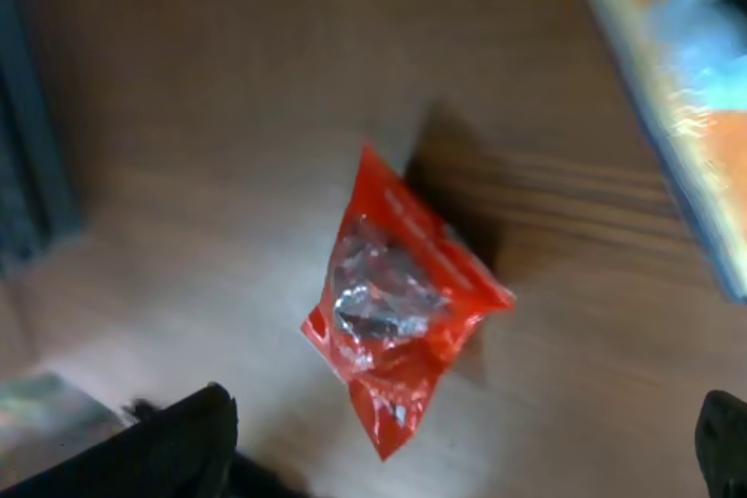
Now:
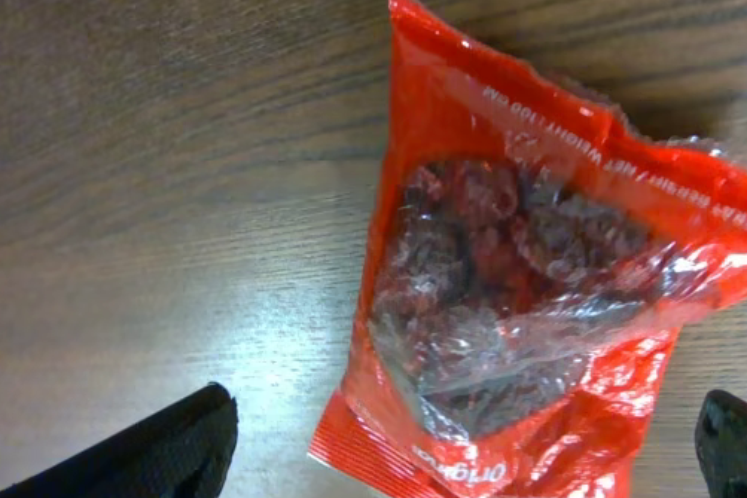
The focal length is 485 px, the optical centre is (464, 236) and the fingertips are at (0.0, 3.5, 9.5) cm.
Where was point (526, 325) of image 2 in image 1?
[382, 295]
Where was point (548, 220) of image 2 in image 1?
[391, 255]
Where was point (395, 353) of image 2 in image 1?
[334, 290]
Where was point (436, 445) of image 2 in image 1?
[341, 337]
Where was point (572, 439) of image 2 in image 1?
[408, 358]
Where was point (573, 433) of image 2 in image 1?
[409, 355]
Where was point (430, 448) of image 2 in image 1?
[339, 338]
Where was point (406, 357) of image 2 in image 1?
[337, 292]
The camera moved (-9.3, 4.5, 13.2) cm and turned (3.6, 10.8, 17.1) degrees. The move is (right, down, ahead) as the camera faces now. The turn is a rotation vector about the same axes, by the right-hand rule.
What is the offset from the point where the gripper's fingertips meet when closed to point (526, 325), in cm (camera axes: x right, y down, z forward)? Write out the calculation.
In image 1: (382, 295)
Lens distortion: small
Without the rotation = (382, 295) rotated by (-3.6, -10.8, -17.1) degrees = (311, 366)
Parallax in x = 311 − 526 = -215 px
Pixels from centre = 311 − 464 = -153 px
Depth = (focal length × move right − pixels from centre × move ahead) ÷ parallax = (485 × (-9.3) − (-153) × 13.2) ÷ (-215) = (-4510.5 − (-2019.6)) ÷ (-215) = -2490.9 ÷ (-215) = 11.6 cm
Right of the camera = (x − centre x) × depth ÷ focal length = (526 − 464) × 11.6 ÷ 485 = 1.5 cm
Down from the camera = (y − centre y) × depth ÷ focal length = (325 − 236) × 11.6 ÷ 485 = 2.1 cm
From the fingertips = (right, down, depth) − fingertips = (1.5, 2.1, 11.6) − (0.0, 3.5, 9.5) = (1.5, -1.4, 2.1) cm
Would the fingertips close on that exact spot? no
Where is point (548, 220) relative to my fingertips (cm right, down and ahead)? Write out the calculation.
In image 1: (391, 255)
Lens distortion: small
Without the rotation = (391, 255) rotated by (-3.6, -10.8, -17.1) degrees = (308, 323)
Parallax in x = 308 − 548 = -240 px
Pixels from centre = 308 − 464 = -156 px
Depth = (focal length × move right − pixels from centre × move ahead) ÷ parallax = (485 × (-9.3) − (-156) × 13.2) ÷ (-240) = (-4510.5 − (-2059.2)) ÷ (-240) = -2451.3 ÷ (-240) = 10.2 cm
Right of the camera = (x − centre x) × depth ÷ focal length = (548 − 464) × 10.2 ÷ 485 = 1.8 cm
Down from the camera = (y − centre y) × depth ÷ focal length = (220 − 236) × 10.2 ÷ 485 = -0.3 cm
From the fingertips = (right, down, depth) − fingertips = (1.8, -0.3, 10.2) − (0.0, 3.5, 9.5) = (1.8, -3.8, 0.7) cm
Would the fingertips close on that exact spot? no
